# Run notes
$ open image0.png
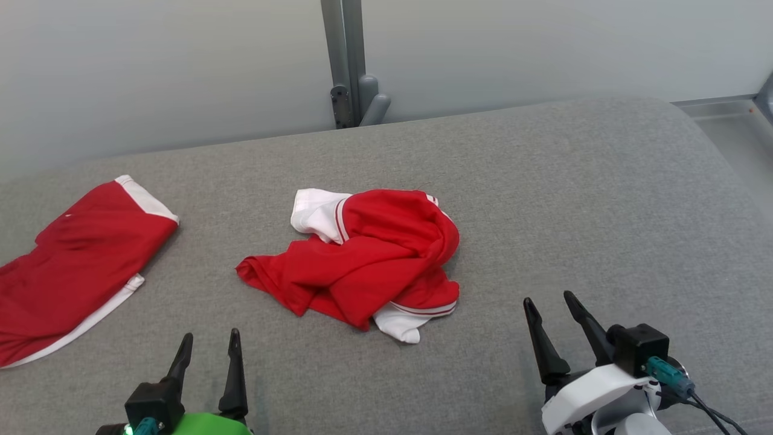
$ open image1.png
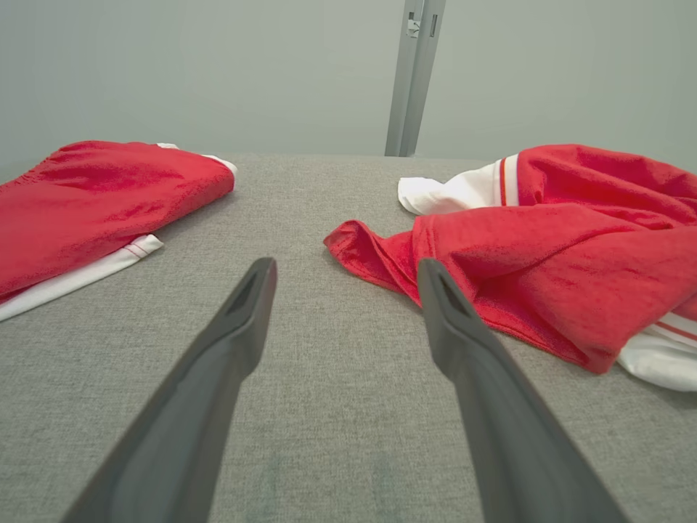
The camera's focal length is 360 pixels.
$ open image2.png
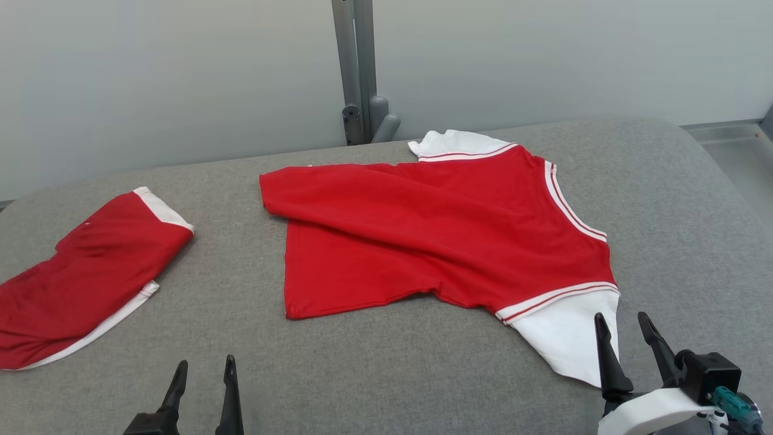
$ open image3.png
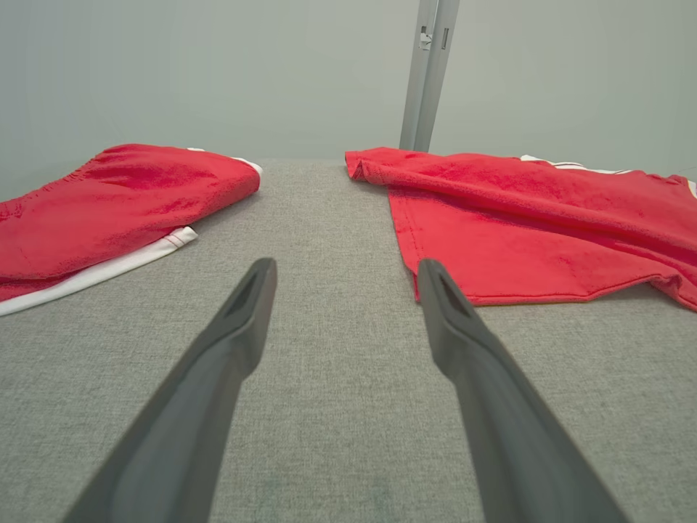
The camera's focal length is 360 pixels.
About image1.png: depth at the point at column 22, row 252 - 19 cm
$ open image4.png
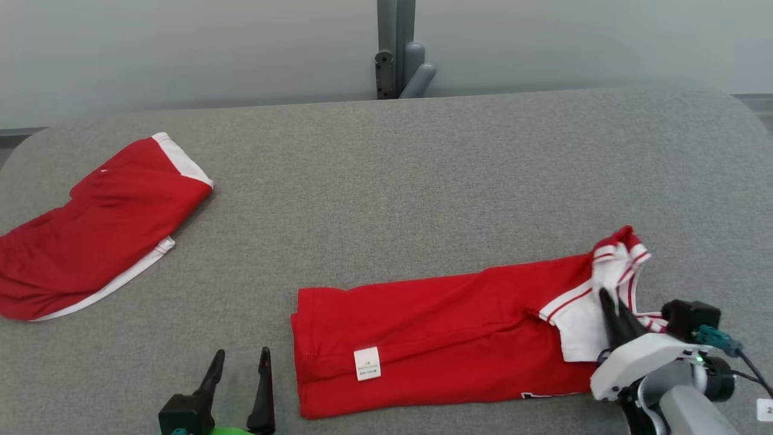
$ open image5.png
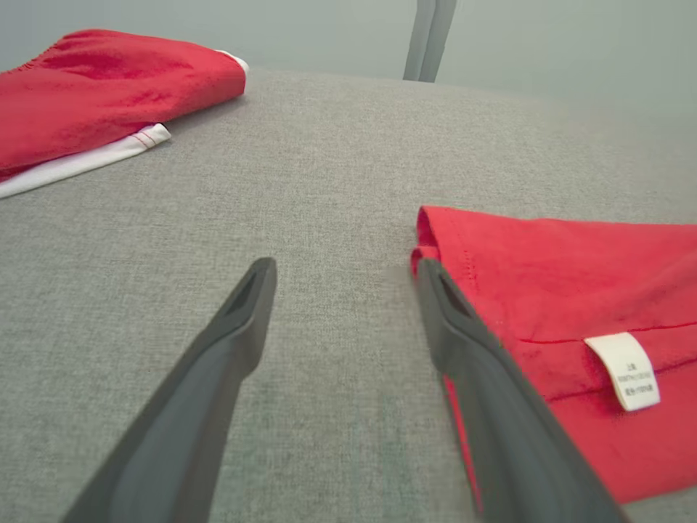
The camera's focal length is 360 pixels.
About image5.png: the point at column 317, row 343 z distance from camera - 15 cm
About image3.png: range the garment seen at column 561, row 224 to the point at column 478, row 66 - 49 cm
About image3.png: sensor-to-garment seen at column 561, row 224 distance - 30 cm
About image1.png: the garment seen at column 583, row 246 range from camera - 19 cm
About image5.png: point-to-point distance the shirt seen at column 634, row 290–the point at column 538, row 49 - 68 cm
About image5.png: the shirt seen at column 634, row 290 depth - 17 cm
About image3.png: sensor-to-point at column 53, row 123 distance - 62 cm
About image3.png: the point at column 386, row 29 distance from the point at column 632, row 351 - 60 cm
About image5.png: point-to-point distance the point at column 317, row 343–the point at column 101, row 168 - 17 cm
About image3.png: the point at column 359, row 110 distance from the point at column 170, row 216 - 53 cm
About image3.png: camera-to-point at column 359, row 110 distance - 69 cm
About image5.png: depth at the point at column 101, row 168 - 20 cm
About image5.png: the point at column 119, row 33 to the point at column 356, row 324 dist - 27 cm
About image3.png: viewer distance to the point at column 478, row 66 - 65 cm
